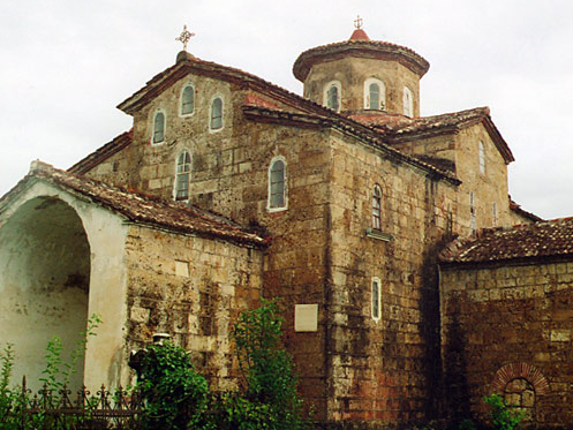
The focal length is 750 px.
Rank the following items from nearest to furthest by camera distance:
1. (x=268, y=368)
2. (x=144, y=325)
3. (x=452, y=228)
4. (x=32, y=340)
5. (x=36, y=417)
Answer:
(x=36, y=417) < (x=268, y=368) < (x=144, y=325) < (x=32, y=340) < (x=452, y=228)

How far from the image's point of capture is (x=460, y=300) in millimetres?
18719

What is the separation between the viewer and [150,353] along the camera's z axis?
33.8ft

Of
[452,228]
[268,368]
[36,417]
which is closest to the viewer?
[36,417]

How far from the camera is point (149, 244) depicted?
1419 centimetres

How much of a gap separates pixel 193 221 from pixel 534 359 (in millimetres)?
8487

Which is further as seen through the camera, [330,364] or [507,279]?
[507,279]

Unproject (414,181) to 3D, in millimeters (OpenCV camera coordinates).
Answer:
(3282, -859, 19094)

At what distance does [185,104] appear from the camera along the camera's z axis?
761 inches

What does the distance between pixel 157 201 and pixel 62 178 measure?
2.15 metres

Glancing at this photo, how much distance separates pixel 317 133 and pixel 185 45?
5452 millimetres

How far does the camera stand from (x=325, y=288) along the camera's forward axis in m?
15.7

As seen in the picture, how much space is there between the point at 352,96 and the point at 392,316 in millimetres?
9063

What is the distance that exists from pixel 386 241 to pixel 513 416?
4.98 metres

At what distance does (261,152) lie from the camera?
1745 cm

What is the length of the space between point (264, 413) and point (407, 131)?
1278cm

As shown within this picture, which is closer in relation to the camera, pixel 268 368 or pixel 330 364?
pixel 268 368

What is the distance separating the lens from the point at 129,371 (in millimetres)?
13258

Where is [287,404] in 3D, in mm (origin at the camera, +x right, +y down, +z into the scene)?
(18, 2808, 11119)

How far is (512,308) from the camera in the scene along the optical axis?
58.5 feet

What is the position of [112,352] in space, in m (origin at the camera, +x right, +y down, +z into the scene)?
(-3.07, 2.42, 13.39)

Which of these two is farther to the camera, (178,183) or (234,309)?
(178,183)

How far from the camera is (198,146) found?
18.8 meters
